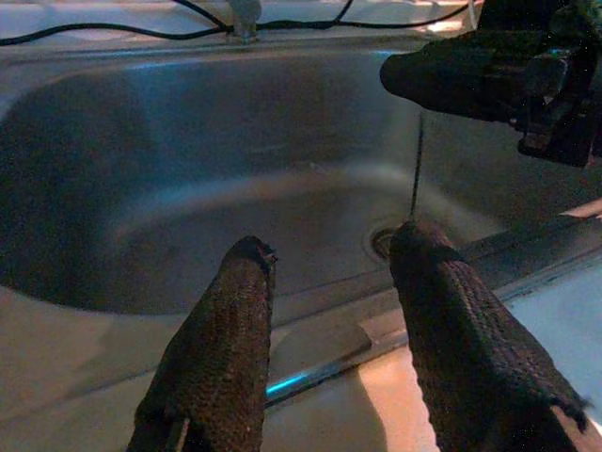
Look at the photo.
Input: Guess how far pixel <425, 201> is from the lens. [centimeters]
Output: About 49.6 centimeters from the camera.
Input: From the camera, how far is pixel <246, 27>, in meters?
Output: Roughly 0.418 meters.
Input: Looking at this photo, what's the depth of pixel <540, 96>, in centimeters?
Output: 14.4 centimeters, roughly.
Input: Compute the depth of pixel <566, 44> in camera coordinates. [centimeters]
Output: 14.2 centimeters from the camera.
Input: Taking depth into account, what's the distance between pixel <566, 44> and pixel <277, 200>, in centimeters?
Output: Around 36.2 centimeters.
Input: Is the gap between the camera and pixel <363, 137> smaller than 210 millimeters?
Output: No
